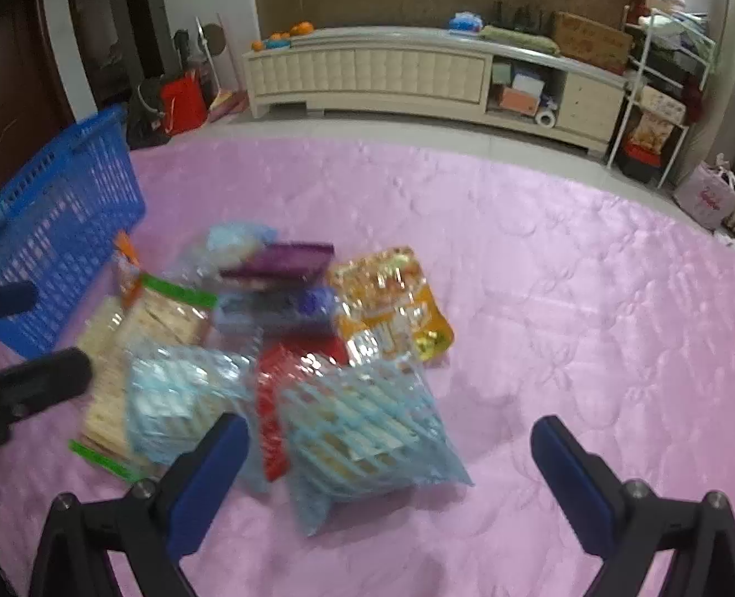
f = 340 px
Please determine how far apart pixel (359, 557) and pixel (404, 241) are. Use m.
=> 0.219
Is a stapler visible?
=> no
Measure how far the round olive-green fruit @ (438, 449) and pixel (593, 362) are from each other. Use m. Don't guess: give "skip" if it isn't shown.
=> skip
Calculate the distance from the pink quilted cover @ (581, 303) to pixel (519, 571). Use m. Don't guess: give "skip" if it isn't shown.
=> 0.187
